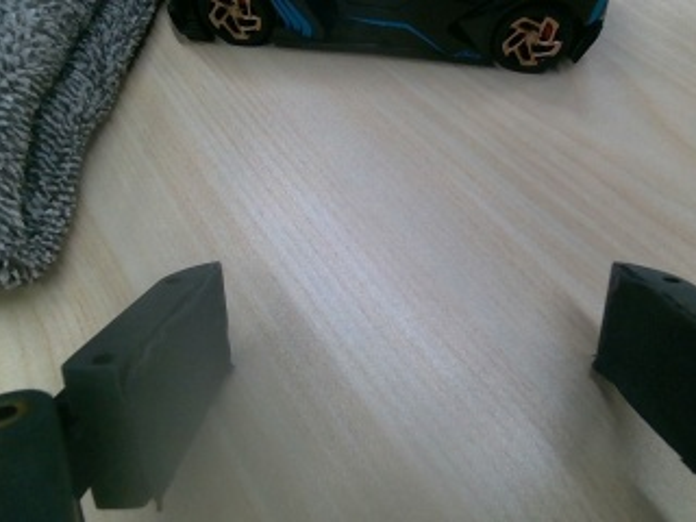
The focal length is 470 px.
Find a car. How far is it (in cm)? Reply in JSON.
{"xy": [518, 35], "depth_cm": 13.8}
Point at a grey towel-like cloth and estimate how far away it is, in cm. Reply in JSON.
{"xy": [20, 61], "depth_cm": 11.0}
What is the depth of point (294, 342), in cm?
10.5
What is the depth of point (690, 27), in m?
0.156
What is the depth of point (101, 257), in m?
0.116
